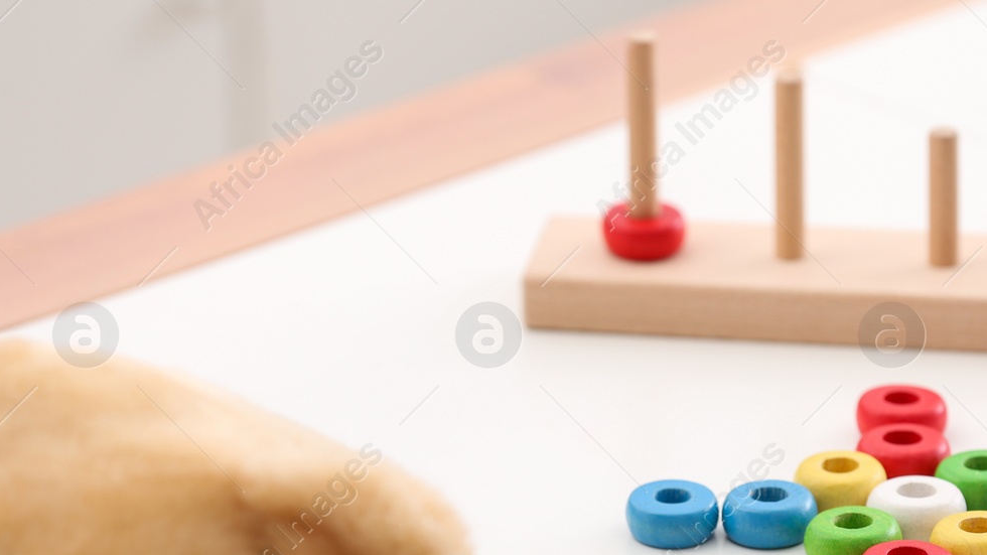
depth at the yellow wooden ring at 983,543:
31.5 in.
range to the wooden stacking toy at 930,268:
38.4 in.
estimated depth of the point at 521,505:
33.5 in.
lens-to-tall wooden peg at 643,204 distance:
39.0 in.
the wooden peg at 788,164 distance to camera:
39.0 in.
distant one of the blue wooden ring at 768,515, the point at 276,336:
The point at 276,336.
the point at 97,476 depth:
26.0 in.
the green wooden ring at 985,475 depth:
33.0 in.
